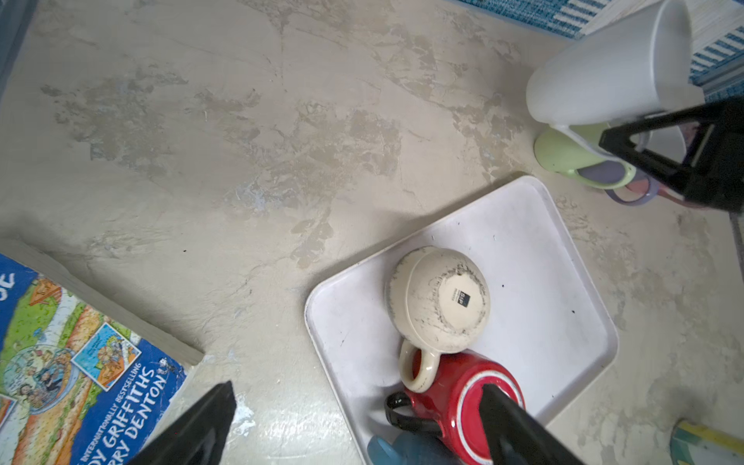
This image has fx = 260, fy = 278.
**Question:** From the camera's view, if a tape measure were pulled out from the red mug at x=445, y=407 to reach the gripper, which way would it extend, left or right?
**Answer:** left

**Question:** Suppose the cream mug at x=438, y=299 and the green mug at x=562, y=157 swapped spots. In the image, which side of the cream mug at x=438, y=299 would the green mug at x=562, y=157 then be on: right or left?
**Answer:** left

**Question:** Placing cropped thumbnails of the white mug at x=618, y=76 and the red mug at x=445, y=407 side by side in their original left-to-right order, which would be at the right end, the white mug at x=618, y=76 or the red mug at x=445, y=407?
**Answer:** the white mug

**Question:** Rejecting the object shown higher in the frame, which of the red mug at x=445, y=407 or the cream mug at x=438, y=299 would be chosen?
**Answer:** the red mug

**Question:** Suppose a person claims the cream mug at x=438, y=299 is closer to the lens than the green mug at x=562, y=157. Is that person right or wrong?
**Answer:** right

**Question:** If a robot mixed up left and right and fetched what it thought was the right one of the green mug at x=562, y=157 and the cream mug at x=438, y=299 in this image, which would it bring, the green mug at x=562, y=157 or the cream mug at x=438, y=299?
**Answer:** the cream mug

